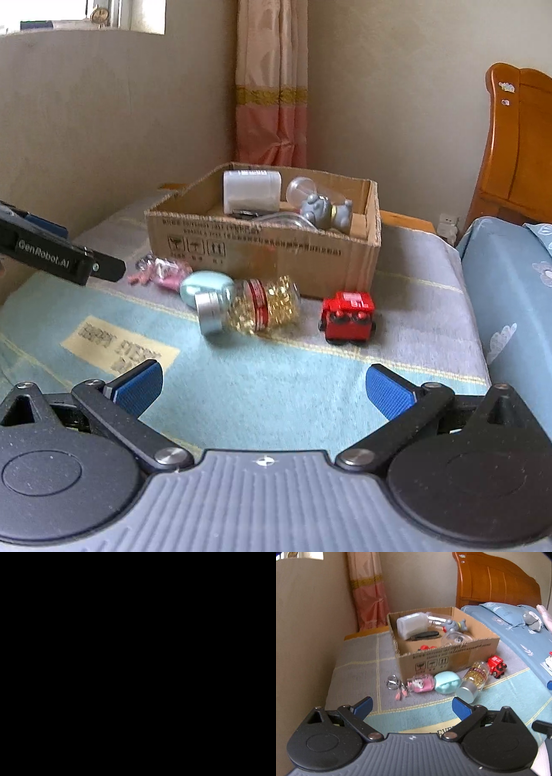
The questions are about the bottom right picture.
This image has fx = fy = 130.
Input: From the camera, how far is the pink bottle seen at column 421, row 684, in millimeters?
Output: Roughly 241 mm.
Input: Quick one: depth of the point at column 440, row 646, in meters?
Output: The point at column 440, row 646 sits about 0.339 m away.
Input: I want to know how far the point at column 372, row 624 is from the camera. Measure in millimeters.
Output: 823 mm.
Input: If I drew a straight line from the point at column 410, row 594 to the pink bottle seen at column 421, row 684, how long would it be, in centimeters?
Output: approx 110.6 cm
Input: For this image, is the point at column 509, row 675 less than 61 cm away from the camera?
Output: yes
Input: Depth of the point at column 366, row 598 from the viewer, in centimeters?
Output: The depth is 73.6 cm.
